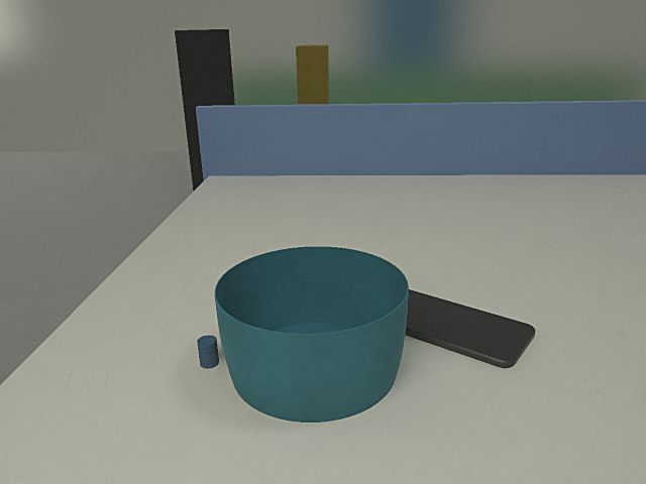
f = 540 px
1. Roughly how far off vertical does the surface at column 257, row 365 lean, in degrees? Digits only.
3
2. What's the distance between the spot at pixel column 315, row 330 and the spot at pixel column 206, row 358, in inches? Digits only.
4.3
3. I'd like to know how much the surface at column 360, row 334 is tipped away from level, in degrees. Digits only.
90
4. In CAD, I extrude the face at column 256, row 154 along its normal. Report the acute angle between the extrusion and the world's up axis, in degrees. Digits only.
90
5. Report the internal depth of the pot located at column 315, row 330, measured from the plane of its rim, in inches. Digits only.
3.1
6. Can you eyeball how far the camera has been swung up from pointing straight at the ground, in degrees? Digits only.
68
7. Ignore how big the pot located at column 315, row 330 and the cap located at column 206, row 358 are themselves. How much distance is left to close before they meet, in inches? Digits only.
0.4
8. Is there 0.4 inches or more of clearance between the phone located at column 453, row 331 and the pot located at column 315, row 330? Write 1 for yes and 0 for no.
1
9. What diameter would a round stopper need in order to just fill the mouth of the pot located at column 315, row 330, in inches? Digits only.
6.1
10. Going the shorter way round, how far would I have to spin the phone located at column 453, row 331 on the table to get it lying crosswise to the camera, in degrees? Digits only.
37
